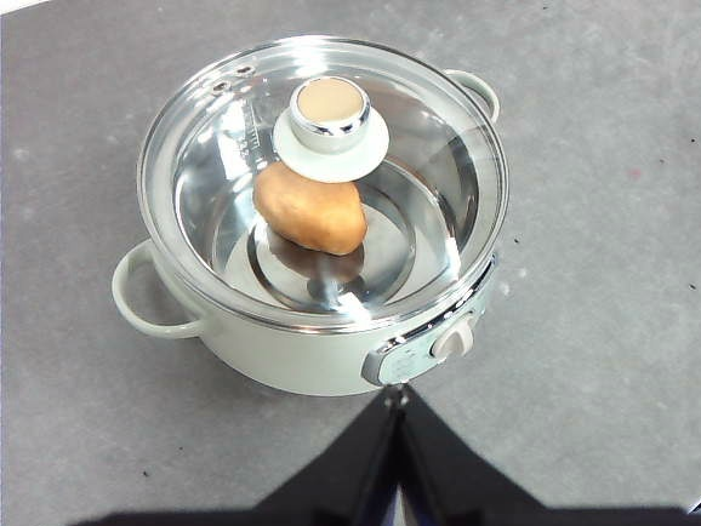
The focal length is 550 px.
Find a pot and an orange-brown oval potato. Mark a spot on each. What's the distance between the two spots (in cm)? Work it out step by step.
Pot: pixel (311, 321), depth: about 31.1 cm
Orange-brown oval potato: pixel (319, 215), depth: about 39.2 cm
Gap across the image: about 7.2 cm
Depth gap = 39.2 - 31.1 = 8.1 cm
Straight-line distance = sqrt(gap across the image^2 + depth gap^2) = sqrt(7.2^2 + 8.1^2) = 10.8 cm
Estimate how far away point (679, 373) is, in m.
0.461
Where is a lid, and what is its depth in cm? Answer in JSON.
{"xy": [260, 108], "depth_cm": 41.4}
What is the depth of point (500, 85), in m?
0.606
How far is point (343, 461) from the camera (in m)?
0.093
